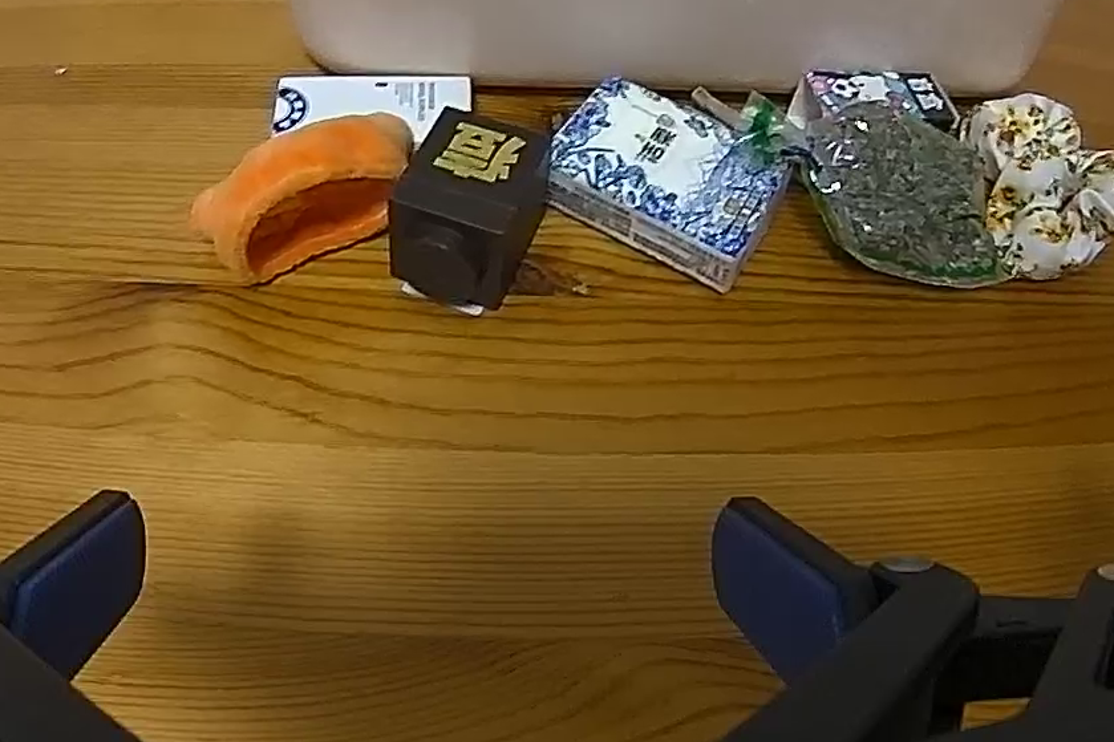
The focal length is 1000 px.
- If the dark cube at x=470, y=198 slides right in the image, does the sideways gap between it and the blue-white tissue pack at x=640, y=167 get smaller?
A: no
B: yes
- B
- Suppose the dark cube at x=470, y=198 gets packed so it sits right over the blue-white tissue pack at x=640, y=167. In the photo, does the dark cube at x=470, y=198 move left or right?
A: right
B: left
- A
